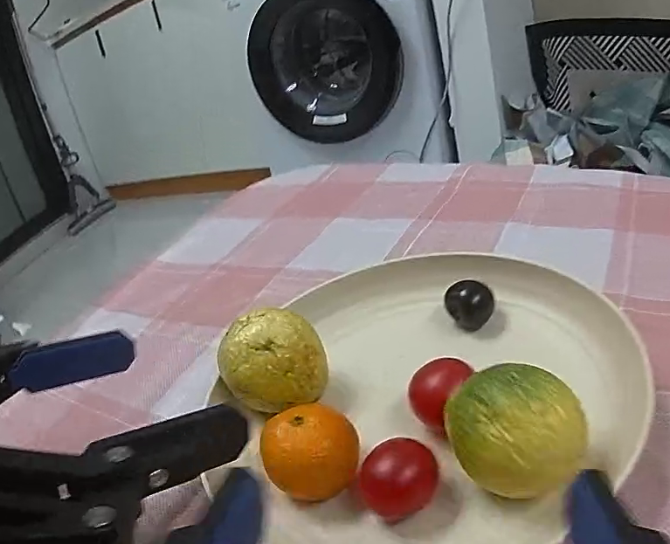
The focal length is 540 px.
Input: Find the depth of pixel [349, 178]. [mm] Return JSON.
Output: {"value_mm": 532}
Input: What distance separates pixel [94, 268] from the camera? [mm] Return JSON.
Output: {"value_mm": 2050}
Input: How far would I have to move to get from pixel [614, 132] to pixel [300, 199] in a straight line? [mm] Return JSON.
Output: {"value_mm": 1379}
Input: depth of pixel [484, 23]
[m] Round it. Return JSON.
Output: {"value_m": 1.27}
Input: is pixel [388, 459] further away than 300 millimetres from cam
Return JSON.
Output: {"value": false}
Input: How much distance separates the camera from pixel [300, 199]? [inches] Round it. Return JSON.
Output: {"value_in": 20}
